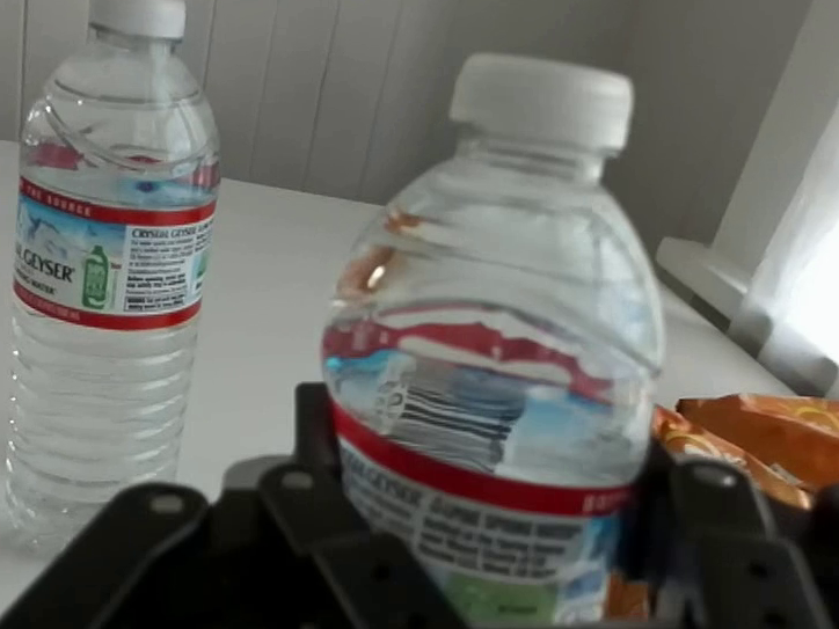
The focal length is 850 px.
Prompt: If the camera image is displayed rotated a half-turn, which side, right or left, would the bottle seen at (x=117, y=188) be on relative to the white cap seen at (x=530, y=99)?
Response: right

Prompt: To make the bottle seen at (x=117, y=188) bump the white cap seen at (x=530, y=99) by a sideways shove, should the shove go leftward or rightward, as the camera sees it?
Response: rightward

